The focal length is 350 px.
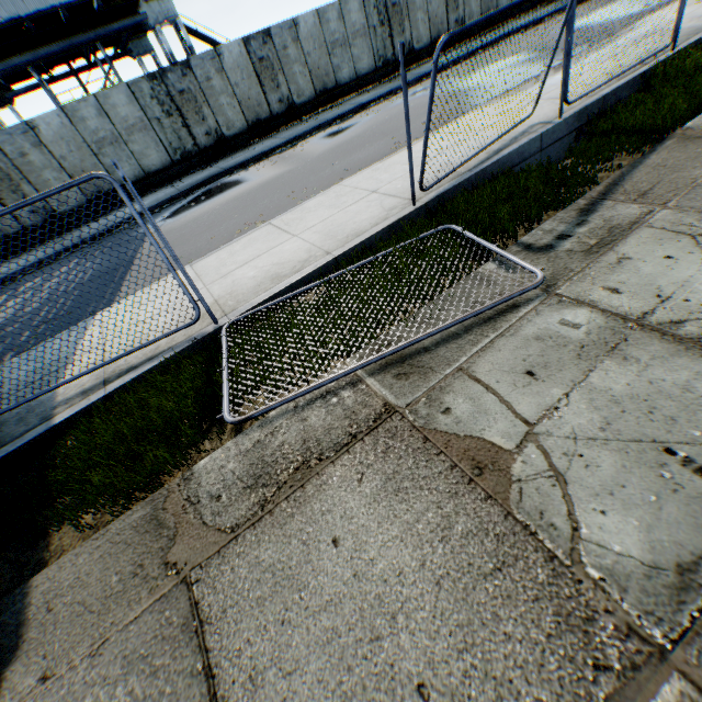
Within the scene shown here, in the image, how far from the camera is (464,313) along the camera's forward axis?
3.68m

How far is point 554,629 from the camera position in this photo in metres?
1.78

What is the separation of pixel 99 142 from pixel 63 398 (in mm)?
13395

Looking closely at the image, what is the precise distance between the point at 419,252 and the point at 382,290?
886mm

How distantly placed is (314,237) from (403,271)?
8.07 ft

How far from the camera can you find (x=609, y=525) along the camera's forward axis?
2.02m

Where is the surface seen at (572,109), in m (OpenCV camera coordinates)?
(4.45, -4.87, 7.07)

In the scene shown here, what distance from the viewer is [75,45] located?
49.9 ft

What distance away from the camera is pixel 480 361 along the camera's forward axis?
3154 millimetres

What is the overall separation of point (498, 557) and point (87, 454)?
13.5 ft

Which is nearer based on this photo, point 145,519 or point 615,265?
point 145,519

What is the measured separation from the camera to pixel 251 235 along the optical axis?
7.32 metres

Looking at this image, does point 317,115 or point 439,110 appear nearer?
point 439,110

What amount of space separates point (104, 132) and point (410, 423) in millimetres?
16915

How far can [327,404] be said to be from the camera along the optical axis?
3330 millimetres

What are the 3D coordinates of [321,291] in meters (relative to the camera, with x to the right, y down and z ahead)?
(-0.41, -0.85, 4.99)

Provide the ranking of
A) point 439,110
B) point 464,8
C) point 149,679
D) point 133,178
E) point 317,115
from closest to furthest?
point 149,679
point 439,110
point 133,178
point 317,115
point 464,8

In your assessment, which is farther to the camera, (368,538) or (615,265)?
(615,265)

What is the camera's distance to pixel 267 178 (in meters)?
11.4

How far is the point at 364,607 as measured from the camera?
209 centimetres

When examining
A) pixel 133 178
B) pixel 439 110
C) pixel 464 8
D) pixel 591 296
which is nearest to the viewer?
pixel 591 296

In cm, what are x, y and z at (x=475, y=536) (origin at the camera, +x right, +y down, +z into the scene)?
(77, 115, 218)

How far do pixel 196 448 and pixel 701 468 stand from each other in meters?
3.97
